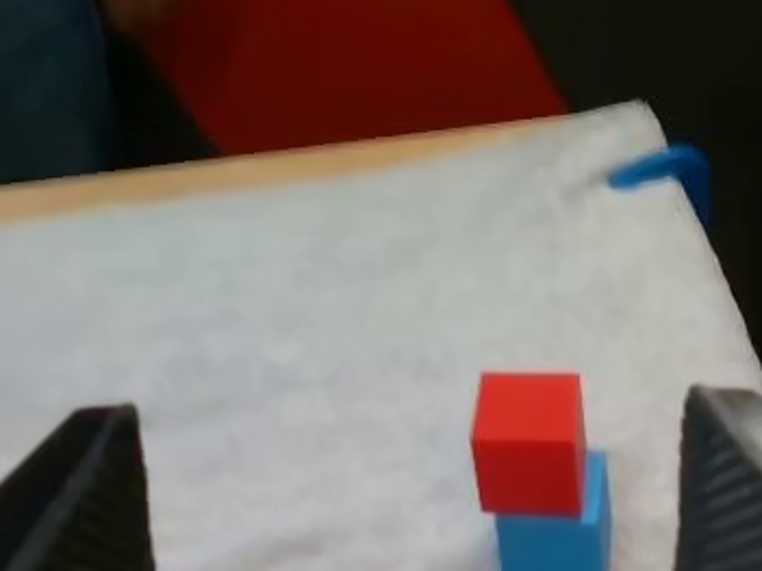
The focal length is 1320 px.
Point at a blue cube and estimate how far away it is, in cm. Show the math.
Position in the image: (556, 530)
Opposite edges: (496, 523), (611, 523)
Size in pixels = 611 - 496 = 115 px
Physical size ≈ 4.4 cm
Depth = focal length * physical size / size in pixels = 1320 * 4.4 / 115 = 50.5 cm
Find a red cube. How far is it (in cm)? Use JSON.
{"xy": [530, 437], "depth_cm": 48.8}
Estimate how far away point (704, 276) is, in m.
0.67
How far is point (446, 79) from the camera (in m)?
1.13
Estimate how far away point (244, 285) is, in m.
0.72
